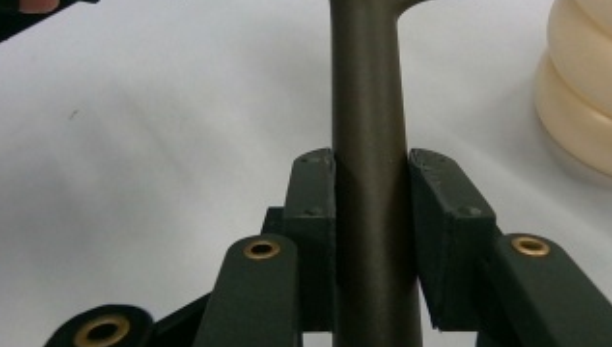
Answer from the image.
Q1. Is the separation between the comb handle seen at 371,157 and the camera under 2 in? Write 1 for yes and 0 for no.
A1. 0

Q2. Say which is more distant from the camera: pixel 338,164 or pixel 572,172.
A2. pixel 572,172

Q3. From the viewpoint of this shot, is pixel 101,24 under 31 in away? Write 1 for yes and 0 for no.
A3. 1

